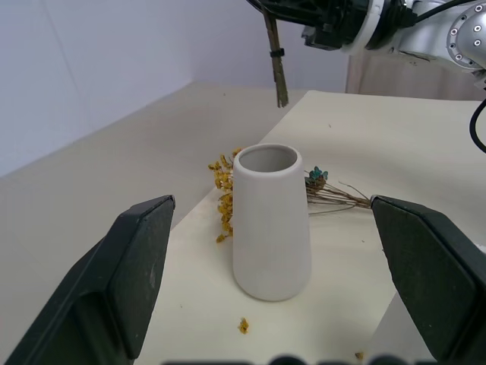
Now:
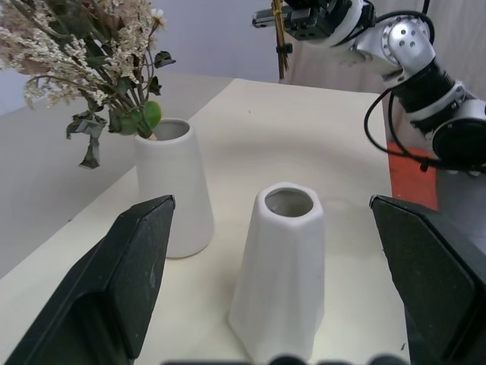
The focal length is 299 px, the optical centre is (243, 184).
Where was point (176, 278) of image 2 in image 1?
[267, 329]
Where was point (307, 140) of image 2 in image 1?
[403, 160]
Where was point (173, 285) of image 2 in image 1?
[265, 338]
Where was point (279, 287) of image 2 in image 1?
out of view
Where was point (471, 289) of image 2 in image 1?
on the gripper
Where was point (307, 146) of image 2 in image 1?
[403, 168]
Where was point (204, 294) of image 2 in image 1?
[303, 354]
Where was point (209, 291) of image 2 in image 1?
[308, 350]
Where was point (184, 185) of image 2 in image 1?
[284, 225]
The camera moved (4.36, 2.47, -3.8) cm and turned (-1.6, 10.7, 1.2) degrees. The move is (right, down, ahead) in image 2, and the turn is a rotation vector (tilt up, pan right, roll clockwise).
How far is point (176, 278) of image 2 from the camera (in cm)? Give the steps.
In image 1: (267, 329)
Lens distortion: small
With the camera's turn undone = (267, 329) rotated by (1.6, -10.7, -1.2) degrees = (214, 319)
Shift in y = 319 - 278 = 41 px
Pixels from centre = 319 - 184 = 135 px
Depth = (focal length * move down - pixels from centre * move ahead) / shift = (299 * 2.47 - 135 * (-3.8)) / 41 = (738.53 - (-513)) / 41 = 1251.53 / 41 = 30.5 cm
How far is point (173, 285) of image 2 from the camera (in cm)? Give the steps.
In image 1: (265, 338)
Lens distortion: small
With the camera's turn undone = (265, 338) rotated by (1.6, -10.7, -1.2) degrees = (212, 328)
Shift in y = 328 - 285 = 43 px
Pixels from centre = 328 - 184 = 144 px
Depth = (focal length * move down - pixels from centre * move ahead) / shift = (299 * 2.47 - 144 * (-3.8)) / 43 = (738.53 - (-547.2)) / 43 = 1285.73 / 43 = 29.9 cm
